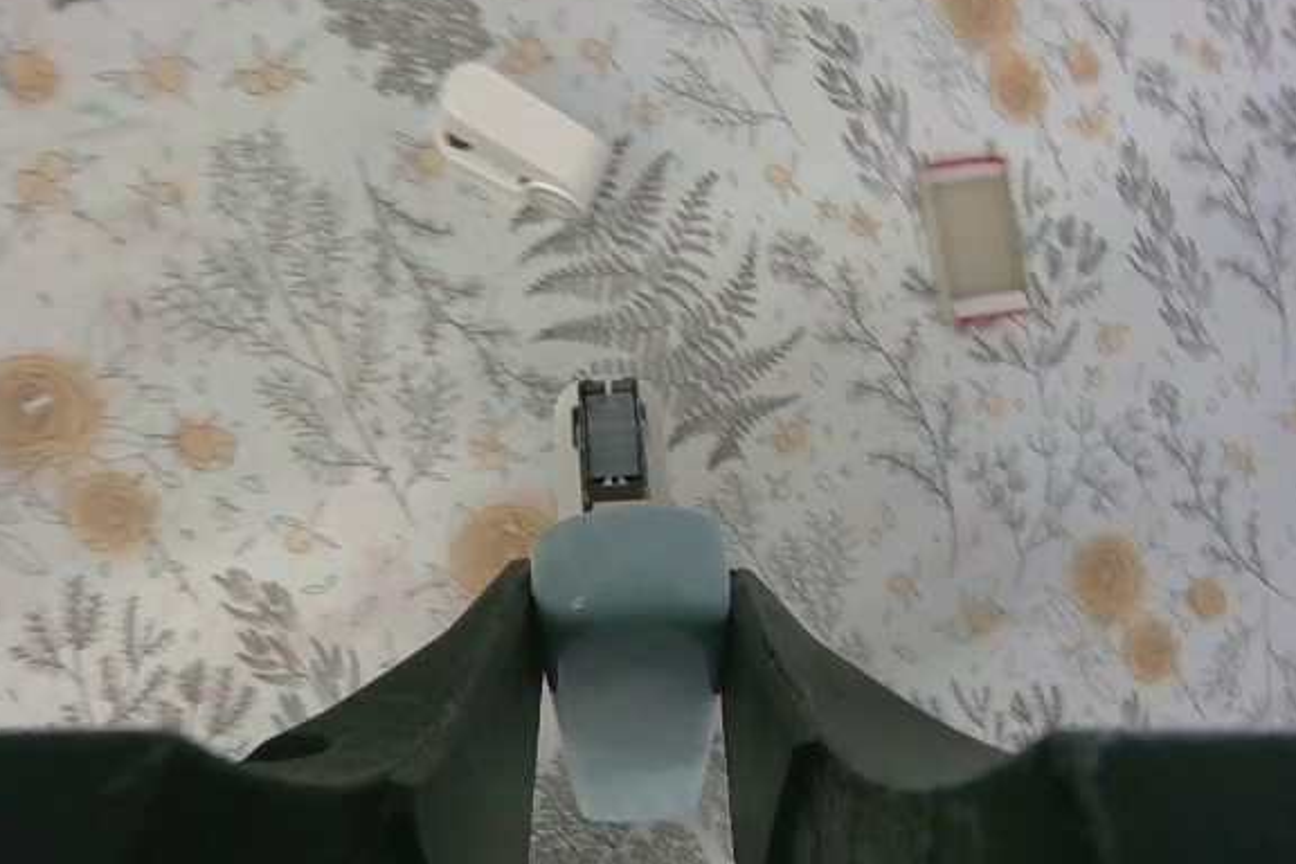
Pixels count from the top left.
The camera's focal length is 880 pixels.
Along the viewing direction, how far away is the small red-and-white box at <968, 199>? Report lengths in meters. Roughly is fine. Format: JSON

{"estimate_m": 0.37}

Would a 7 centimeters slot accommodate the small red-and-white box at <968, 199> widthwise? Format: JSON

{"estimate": true}

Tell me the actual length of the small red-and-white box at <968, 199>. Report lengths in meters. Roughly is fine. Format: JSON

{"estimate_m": 0.07}

